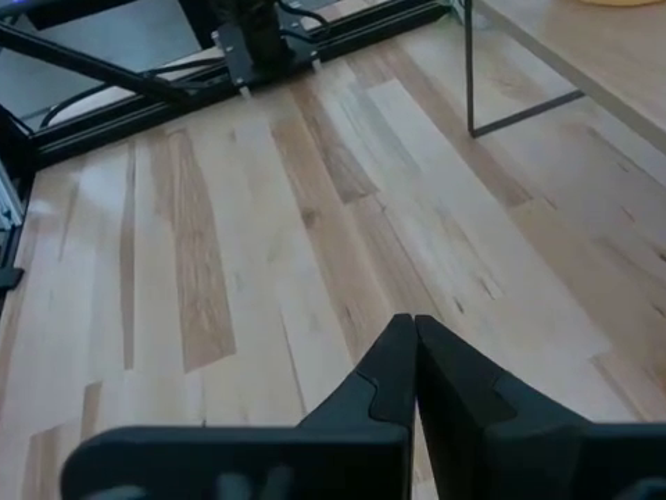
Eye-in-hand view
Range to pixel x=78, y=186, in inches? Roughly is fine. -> Maybe 24 inches.
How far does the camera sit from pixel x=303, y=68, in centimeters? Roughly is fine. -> Depth: 64 centimeters.
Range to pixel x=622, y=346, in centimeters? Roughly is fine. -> Depth: 30 centimeters.
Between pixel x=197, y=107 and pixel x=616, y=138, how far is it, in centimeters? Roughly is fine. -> It comes to 53 centimeters.
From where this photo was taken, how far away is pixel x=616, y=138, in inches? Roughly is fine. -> Around 16 inches.
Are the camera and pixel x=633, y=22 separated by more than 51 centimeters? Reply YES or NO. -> NO
